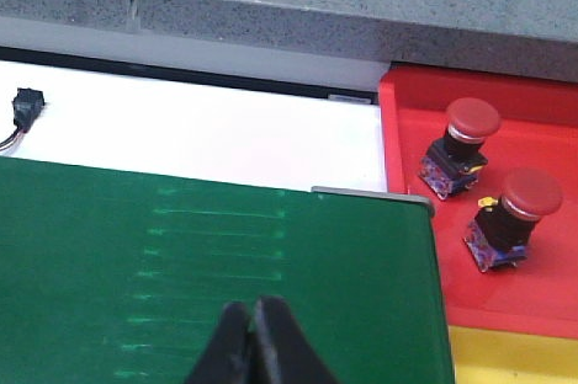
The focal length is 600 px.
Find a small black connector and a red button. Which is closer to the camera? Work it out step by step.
Small black connector: pixel (27, 104), depth ≈ 50.6 cm
Red button: pixel (475, 117), depth ≈ 43.1 cm
Compare the depths: 43.1 < 50.6
Closer: red button
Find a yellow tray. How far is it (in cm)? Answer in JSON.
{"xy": [510, 372], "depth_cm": 38.5}
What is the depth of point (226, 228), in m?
0.364
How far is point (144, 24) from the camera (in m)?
0.508
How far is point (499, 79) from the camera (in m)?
0.516
